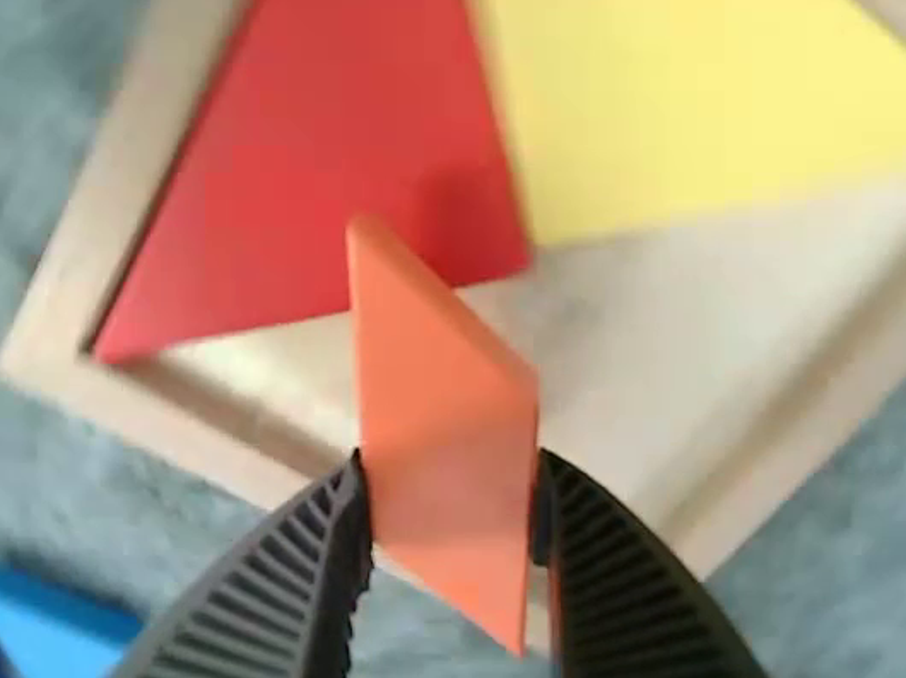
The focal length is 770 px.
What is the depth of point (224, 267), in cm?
11.4
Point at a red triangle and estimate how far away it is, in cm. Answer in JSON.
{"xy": [317, 169], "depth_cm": 10.8}
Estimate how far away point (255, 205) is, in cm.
11.0
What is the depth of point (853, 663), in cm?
16.6
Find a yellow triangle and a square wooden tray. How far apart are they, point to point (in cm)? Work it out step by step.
Yellow triangle: at (701, 101), depth ≈ 10.6 cm
Square wooden tray: at (137, 400), depth ≈ 12.4 cm
Difference in the image plane ≈ 9.4 cm
Depth difference = 12.4 − 10.6 = 1.8 cm
Straight-line distance = √(difference in the image plane² + depth difference²) = √(9.4² + 1.8²) = 9.6 cm
